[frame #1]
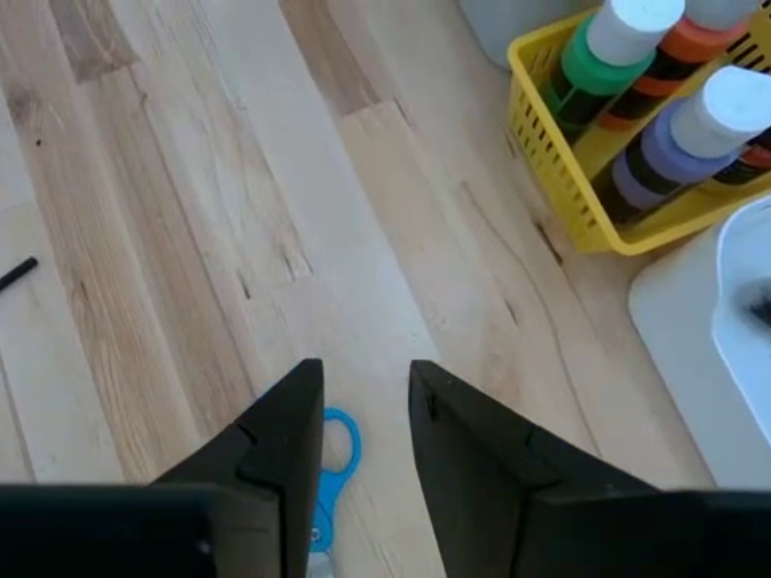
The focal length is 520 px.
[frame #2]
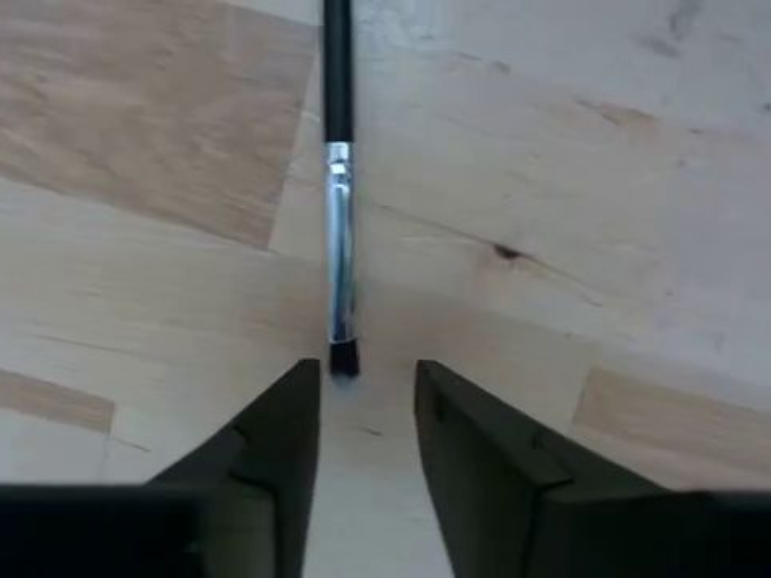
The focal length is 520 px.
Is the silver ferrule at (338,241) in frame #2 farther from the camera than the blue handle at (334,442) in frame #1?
no
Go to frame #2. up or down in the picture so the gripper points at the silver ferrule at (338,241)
up
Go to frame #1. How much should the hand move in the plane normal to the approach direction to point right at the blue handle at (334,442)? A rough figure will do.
left: 0 in, down: 4 in
